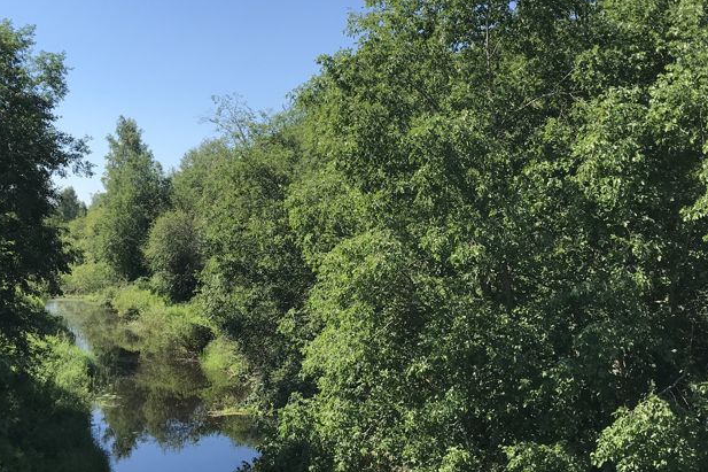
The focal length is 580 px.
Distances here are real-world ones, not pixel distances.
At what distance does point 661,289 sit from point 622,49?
16.2 feet

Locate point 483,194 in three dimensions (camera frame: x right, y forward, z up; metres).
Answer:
(2.58, 11.75, 0.85)

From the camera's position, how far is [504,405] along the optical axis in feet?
39.7

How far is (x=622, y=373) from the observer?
11743mm

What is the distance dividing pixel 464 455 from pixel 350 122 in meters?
7.24

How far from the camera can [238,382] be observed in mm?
33134

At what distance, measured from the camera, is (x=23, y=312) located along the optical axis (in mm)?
19561

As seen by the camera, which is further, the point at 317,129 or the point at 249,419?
the point at 249,419

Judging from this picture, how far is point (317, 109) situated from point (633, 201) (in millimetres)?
8172

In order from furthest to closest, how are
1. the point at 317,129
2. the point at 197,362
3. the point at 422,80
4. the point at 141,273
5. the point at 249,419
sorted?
the point at 141,273
the point at 197,362
the point at 249,419
the point at 317,129
the point at 422,80

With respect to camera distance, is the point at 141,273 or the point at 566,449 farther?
the point at 141,273

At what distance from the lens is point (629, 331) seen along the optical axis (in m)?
10.3

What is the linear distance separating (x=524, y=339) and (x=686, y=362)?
2815 mm

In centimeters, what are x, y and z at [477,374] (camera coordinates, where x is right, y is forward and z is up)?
(248, 1211, -278)

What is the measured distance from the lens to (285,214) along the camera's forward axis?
26.9 metres

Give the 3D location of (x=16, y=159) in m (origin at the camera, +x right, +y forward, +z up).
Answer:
(-11.88, 19.62, 2.72)

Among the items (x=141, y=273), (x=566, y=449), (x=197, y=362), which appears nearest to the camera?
(x=566, y=449)

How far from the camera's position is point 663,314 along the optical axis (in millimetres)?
11590

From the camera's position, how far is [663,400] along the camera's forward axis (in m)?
9.75

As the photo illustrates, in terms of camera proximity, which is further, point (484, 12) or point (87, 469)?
point (87, 469)

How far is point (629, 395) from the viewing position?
11786 mm

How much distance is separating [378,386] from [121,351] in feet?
109

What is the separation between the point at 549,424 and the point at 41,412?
1820cm
